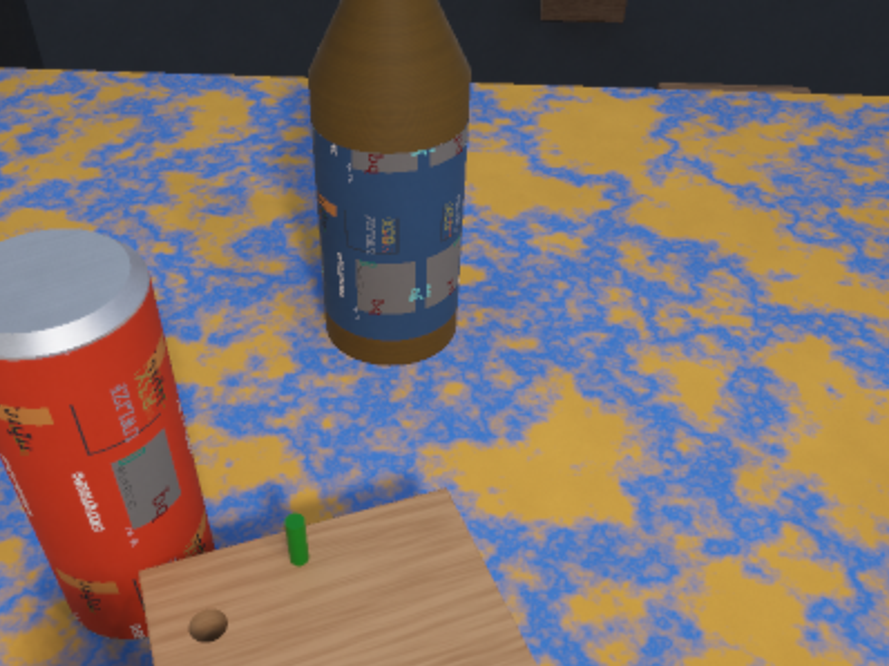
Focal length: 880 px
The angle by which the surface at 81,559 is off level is 90 degrees.
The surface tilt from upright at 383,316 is 0 degrees.
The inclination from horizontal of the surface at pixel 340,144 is 90 degrees.
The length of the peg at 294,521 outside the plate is 0.7 in.
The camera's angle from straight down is 51 degrees.
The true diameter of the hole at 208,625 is 0.4 in.
